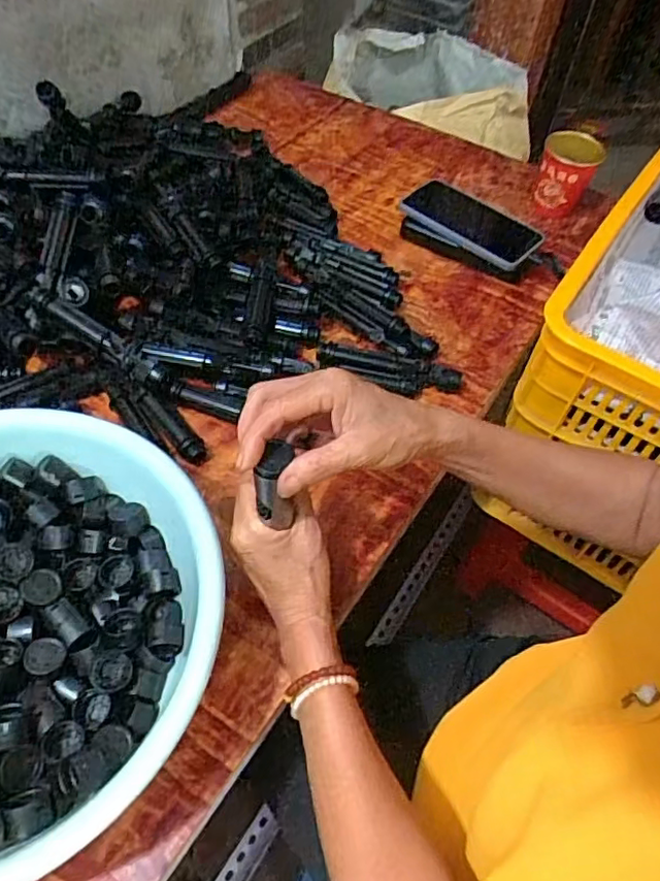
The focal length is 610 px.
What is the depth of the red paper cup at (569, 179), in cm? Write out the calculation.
Endpoints: (585, 132), (537, 212)
Physical span ≈ 11.7 cm
Span in pixels = √((585 − 537)² + (212 − 132)²) = 93 px
Distance = focal length × physical span ÷ span in pixels = 610 × 11.7 ÷ 93 = 76.7 cm
